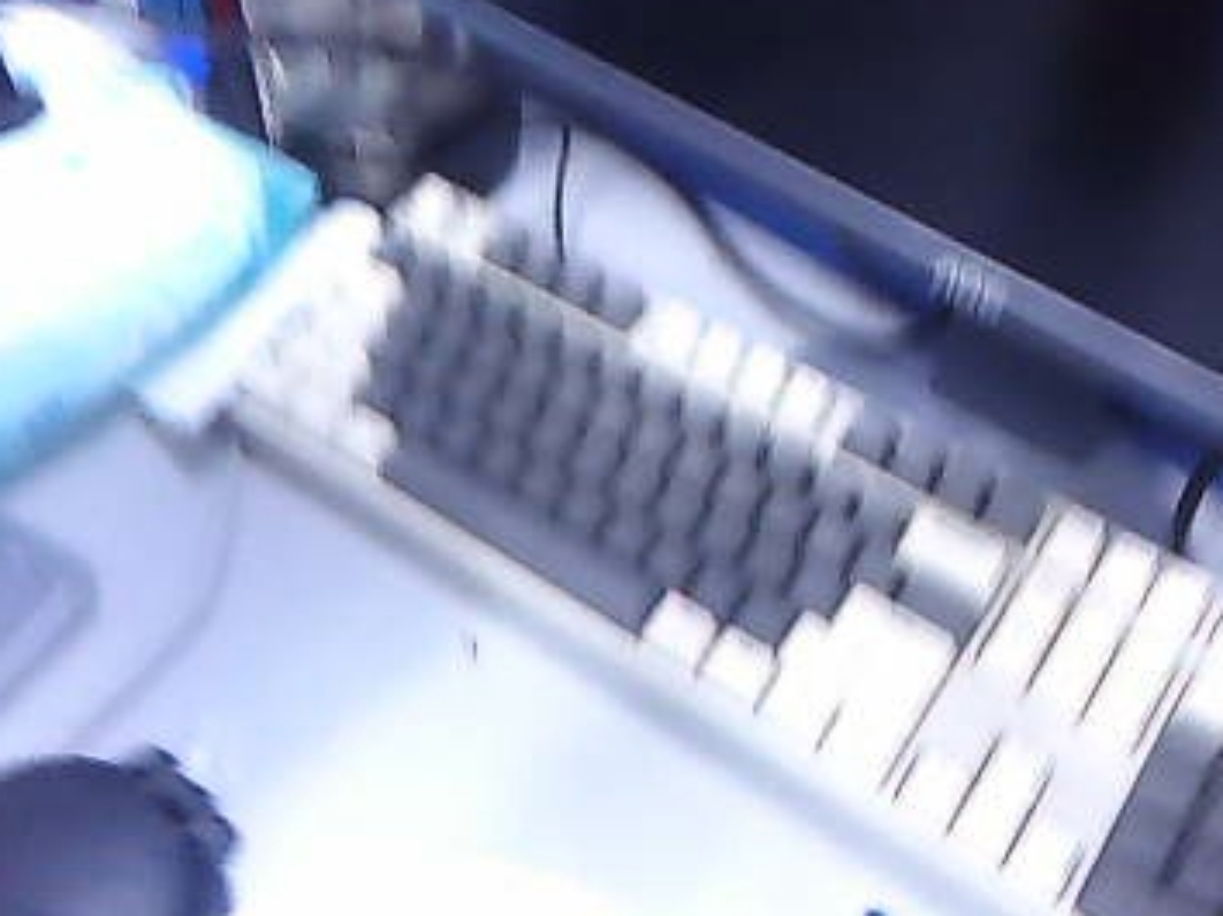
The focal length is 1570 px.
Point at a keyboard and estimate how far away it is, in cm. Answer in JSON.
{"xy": [1190, 786], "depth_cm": 50.8}
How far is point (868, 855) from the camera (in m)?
0.533
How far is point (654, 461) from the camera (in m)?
0.587
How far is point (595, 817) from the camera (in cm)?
53.8
